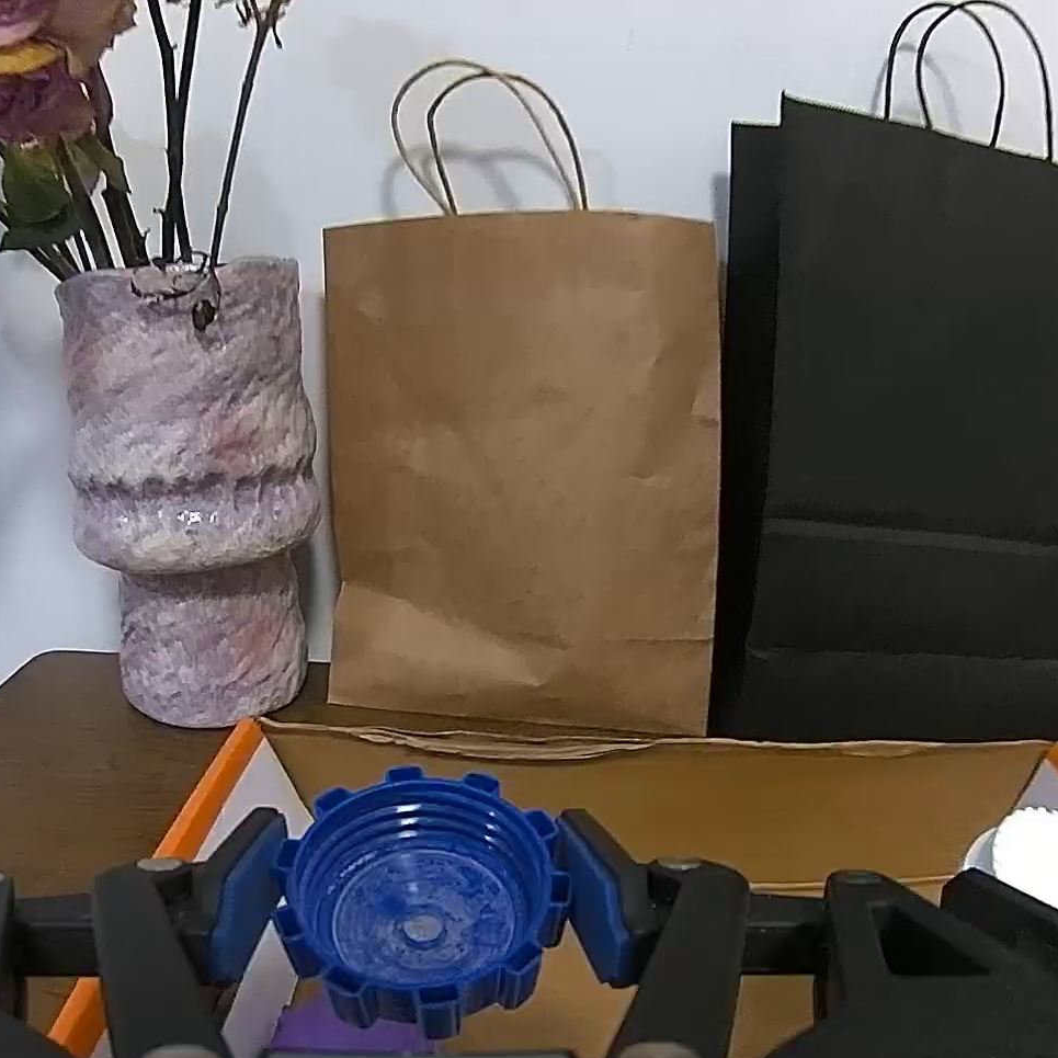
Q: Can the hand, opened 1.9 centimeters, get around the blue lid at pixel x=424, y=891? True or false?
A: False.
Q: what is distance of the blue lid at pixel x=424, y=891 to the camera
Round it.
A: 0.14 meters.
